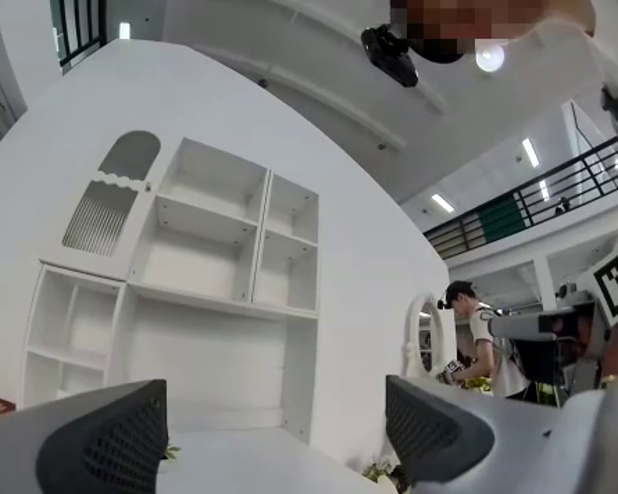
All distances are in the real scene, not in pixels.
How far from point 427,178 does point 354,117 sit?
2.296 meters

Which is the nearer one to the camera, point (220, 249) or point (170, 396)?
point (170, 396)

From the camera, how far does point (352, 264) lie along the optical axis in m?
1.350

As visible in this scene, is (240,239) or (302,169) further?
(302,169)

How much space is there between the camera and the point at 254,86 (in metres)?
1.635

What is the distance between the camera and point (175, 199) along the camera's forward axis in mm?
649

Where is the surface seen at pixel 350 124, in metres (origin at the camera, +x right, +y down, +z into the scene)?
(1.063, -3.035, 4.957)

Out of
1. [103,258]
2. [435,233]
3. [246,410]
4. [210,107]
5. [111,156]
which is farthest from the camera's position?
[435,233]

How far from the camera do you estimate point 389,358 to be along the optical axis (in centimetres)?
124.9

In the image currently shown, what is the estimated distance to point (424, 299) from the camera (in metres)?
1.556

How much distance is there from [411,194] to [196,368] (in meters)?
6.004

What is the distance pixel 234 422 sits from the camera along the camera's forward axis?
0.650m

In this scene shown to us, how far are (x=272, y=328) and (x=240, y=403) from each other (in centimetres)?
37.7

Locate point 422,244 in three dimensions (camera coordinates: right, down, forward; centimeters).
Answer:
(115.6, -4.5, 205.7)

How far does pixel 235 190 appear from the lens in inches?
41.10

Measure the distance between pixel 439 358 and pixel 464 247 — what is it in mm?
3248

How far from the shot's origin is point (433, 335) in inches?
63.48

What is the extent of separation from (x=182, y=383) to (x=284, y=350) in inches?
19.17

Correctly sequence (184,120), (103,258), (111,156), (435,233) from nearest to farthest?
1. (103,258)
2. (111,156)
3. (184,120)
4. (435,233)

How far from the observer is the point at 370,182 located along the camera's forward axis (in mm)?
1905

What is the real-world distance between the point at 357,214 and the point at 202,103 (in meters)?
1.368

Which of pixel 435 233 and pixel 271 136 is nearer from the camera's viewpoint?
pixel 271 136

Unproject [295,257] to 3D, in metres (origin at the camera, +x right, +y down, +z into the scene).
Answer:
(-0.068, 0.051, 1.041)
